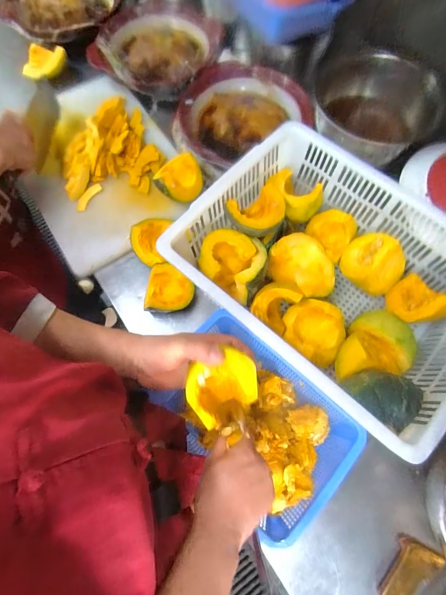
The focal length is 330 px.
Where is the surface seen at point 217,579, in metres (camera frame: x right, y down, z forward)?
(-0.005, 0.266, 0.309)

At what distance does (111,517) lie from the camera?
0.237m

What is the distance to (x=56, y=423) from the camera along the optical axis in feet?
0.767

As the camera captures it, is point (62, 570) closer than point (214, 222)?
Yes

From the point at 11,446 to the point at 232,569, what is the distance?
0.857ft

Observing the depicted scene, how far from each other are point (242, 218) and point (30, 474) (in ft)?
1.494

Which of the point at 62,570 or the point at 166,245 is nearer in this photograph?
the point at 62,570

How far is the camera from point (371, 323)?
0.572 m

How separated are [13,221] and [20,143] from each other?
0.199 metres

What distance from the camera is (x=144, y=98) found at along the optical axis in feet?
2.724

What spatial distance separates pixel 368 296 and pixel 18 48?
1.170 m

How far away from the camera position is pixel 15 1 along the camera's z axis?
0.905 meters

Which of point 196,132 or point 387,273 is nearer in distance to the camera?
point 387,273

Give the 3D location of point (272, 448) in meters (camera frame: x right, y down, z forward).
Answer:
(0.074, 0.225, 0.489)

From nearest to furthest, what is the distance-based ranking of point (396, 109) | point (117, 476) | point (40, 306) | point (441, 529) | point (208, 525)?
point (117, 476), point (208, 525), point (40, 306), point (441, 529), point (396, 109)

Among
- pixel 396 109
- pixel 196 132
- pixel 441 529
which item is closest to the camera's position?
pixel 441 529

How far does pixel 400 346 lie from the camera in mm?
552

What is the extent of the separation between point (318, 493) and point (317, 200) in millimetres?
494

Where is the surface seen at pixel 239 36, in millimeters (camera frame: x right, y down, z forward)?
(43, -674, 855)

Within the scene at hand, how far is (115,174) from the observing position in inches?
28.78

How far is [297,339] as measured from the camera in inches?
22.92

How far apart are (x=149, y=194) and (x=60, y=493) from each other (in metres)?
0.624

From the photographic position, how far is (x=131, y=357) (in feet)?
1.279
